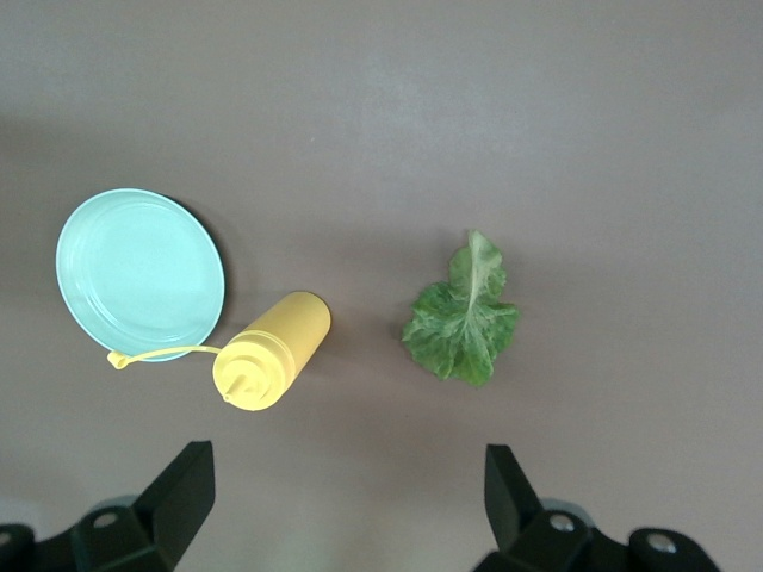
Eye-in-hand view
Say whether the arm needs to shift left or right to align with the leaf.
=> right
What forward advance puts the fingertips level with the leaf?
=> 0.339 meters
